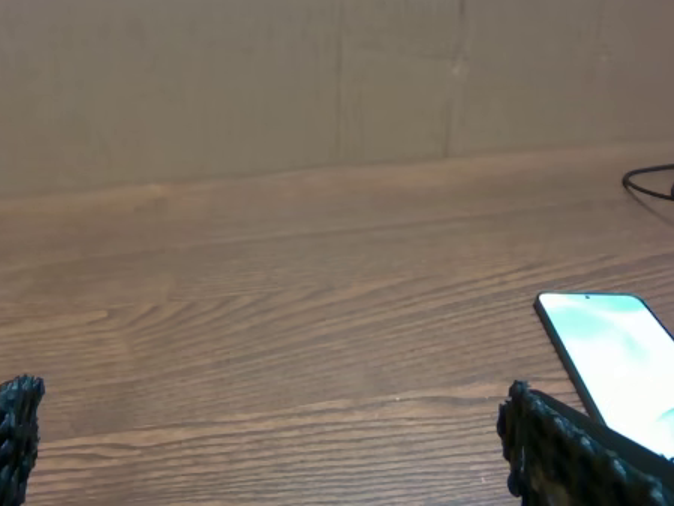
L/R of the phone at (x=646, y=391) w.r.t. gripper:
Right.
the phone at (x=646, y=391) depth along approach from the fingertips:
15.0 centimeters.
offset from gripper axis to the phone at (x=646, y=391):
Right by 22.1 centimeters and down by 13.9 centimeters.
